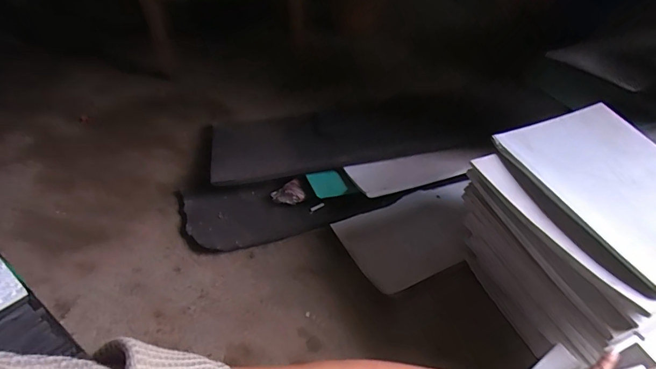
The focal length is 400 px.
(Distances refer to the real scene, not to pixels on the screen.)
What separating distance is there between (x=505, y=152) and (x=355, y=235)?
0.964ft

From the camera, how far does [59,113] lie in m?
1.05

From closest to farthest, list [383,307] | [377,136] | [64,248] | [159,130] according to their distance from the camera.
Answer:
[383,307] < [64,248] < [159,130] < [377,136]

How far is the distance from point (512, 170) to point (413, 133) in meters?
0.60

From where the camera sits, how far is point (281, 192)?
2.531 ft

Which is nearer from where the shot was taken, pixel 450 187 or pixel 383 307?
pixel 383 307

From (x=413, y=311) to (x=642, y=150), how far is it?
15.96 inches

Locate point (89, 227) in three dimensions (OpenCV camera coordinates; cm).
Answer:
(-45.0, 8.1, 75.1)

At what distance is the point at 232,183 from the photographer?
0.76 m

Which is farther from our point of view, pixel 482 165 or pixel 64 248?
pixel 64 248

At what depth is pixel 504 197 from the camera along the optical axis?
529mm

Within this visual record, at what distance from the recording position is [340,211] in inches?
29.82

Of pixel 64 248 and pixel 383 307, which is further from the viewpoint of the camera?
pixel 64 248

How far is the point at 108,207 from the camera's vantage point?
82.9cm

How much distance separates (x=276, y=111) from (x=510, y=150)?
64.6cm

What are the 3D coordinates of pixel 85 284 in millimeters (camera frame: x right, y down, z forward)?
(-414, 171, 678)

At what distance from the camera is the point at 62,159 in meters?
0.94

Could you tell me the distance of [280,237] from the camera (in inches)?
29.06

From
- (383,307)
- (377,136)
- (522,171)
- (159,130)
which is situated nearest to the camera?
(522,171)

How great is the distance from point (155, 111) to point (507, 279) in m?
0.89

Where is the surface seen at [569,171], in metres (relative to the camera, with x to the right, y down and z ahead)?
(0.326, -0.017, 0.537)

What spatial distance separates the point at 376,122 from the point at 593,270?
735 millimetres

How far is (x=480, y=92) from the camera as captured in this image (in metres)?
1.10
